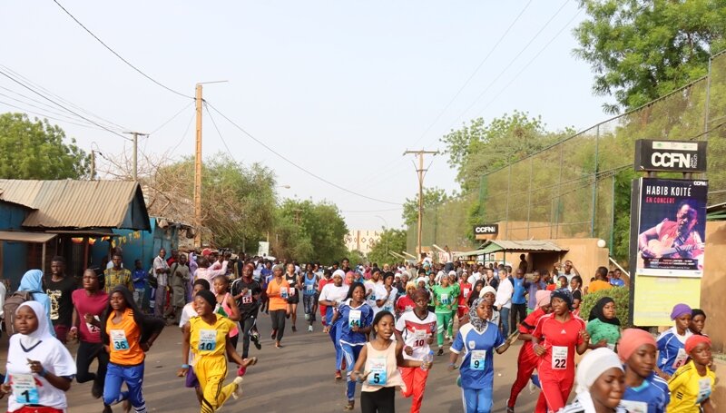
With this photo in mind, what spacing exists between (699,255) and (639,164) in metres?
1.68

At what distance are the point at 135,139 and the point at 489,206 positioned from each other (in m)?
17.1

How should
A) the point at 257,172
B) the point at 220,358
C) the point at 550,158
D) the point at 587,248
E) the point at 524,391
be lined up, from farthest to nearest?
1. the point at 257,172
2. the point at 550,158
3. the point at 587,248
4. the point at 524,391
5. the point at 220,358

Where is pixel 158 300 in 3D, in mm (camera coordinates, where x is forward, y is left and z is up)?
(19281, 5225, -2410)

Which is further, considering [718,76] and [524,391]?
[718,76]

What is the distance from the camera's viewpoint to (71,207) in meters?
18.0

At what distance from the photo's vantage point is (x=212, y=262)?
2228 cm

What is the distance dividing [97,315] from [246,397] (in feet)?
8.52

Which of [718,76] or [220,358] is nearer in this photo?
[220,358]

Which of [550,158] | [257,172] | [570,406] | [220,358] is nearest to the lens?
[570,406]

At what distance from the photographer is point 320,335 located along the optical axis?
18.7 m

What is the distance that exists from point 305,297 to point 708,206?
10710 millimetres

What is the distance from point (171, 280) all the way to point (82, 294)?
428 inches

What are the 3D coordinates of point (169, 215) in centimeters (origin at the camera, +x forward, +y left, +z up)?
(3572, 916, -43)

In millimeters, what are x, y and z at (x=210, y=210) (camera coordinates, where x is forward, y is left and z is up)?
(41062, 8315, -197)

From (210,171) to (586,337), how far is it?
4727 cm

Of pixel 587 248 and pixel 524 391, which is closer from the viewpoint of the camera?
pixel 524 391

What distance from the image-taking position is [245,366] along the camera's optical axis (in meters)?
7.73

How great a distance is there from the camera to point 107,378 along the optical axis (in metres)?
7.79

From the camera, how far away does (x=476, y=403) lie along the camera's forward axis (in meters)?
8.00

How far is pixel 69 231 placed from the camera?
1756 cm

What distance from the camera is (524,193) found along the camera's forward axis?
30.7 meters

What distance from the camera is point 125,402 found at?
8562 mm
